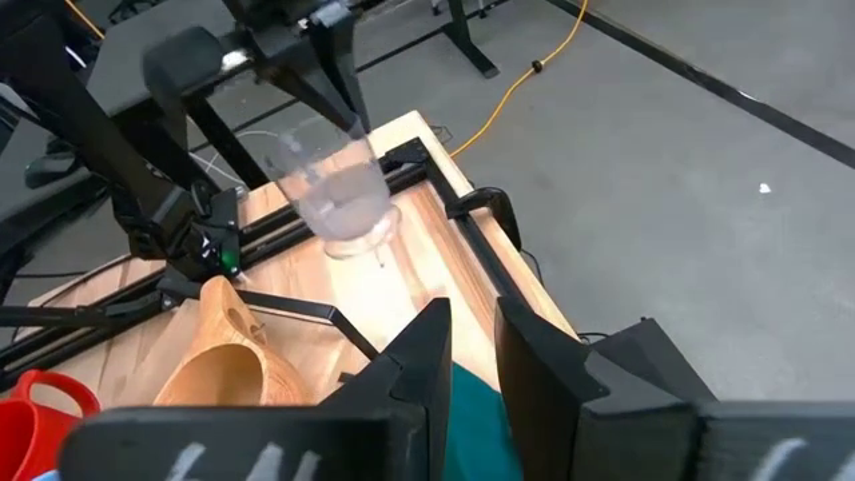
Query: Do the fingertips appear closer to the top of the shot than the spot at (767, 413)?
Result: Yes.
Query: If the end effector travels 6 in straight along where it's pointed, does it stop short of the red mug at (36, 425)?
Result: No.
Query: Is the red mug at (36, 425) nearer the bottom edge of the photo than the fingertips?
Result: Yes.
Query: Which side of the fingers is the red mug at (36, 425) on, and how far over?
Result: 26.2 cm left, roughly.
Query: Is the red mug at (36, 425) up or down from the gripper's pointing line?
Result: It's down in the gripper's frame.
